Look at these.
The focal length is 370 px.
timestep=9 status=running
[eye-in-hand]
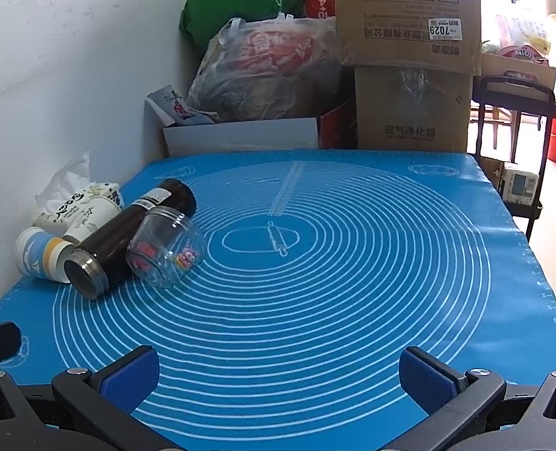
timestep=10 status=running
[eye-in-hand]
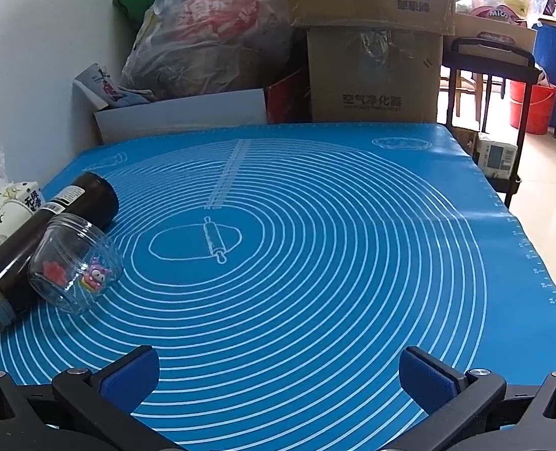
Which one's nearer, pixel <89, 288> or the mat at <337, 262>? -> Pixel <89, 288>.
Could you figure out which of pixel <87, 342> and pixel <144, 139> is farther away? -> Pixel <144, 139>.
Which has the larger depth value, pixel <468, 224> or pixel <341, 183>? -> Pixel <341, 183>.
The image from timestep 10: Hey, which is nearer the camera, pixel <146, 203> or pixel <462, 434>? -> Pixel <462, 434>.
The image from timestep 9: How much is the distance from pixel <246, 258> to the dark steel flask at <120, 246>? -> About 14.6 centimetres.
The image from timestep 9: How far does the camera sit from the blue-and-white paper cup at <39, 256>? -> About 40.6 centimetres.
